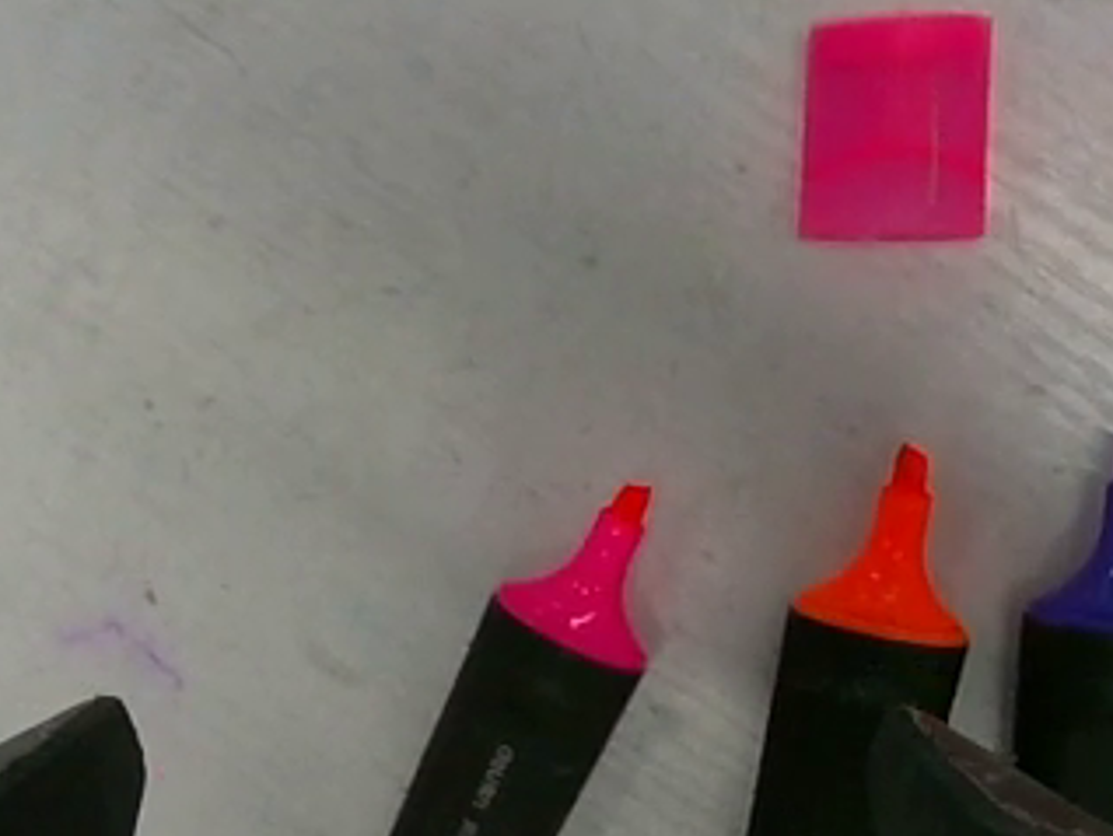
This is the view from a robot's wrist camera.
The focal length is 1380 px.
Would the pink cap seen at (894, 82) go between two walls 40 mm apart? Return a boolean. True
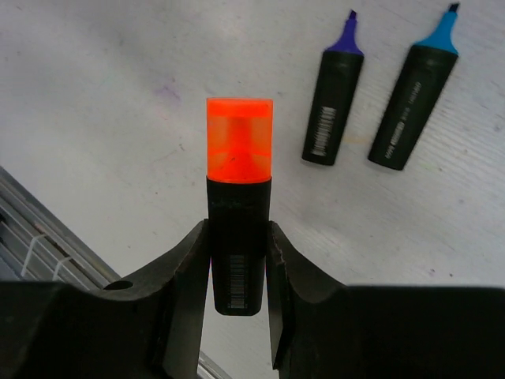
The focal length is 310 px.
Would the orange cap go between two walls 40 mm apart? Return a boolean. True
